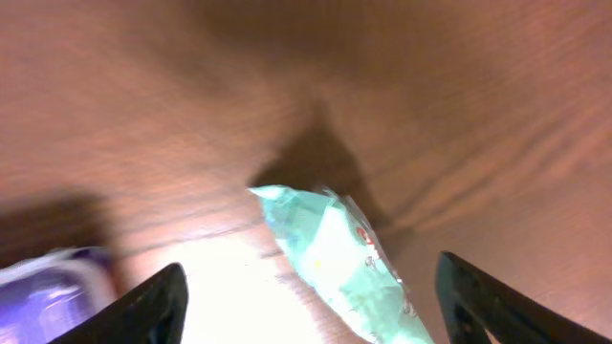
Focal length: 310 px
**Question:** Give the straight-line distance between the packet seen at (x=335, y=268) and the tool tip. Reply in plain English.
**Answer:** That's about 6 cm.

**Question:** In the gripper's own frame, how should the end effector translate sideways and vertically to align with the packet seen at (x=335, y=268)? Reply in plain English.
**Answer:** You'd move 2 cm to the right and 4 cm down.

